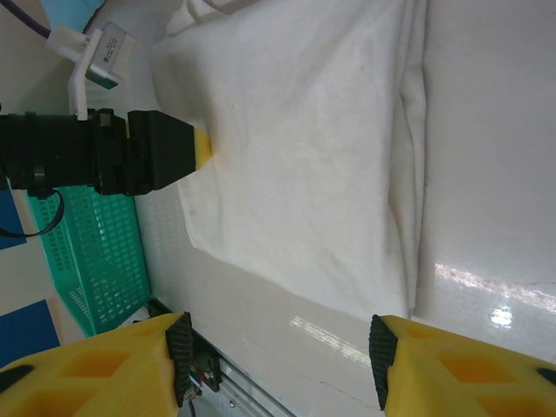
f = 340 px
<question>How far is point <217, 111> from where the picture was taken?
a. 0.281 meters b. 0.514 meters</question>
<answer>a</answer>
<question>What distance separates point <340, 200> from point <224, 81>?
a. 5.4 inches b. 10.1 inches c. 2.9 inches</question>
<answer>a</answer>
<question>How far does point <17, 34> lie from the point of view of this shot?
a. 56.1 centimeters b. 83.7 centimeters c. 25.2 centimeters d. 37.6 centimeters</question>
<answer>a</answer>
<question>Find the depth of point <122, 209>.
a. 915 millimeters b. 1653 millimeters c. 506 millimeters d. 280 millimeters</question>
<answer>c</answer>
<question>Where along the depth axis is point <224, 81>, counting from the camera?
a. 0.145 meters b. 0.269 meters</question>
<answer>b</answer>
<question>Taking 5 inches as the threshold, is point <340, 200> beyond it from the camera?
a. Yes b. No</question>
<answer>a</answer>
